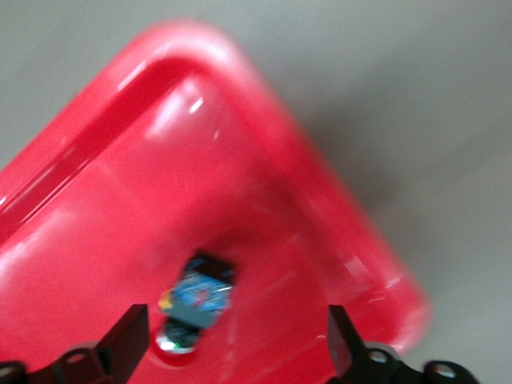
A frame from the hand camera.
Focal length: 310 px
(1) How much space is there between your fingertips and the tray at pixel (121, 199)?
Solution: approx 0.12 m
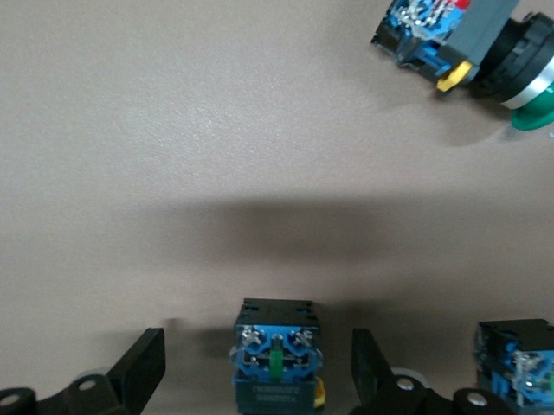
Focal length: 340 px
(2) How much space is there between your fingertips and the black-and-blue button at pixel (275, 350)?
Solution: approx 0.03 m
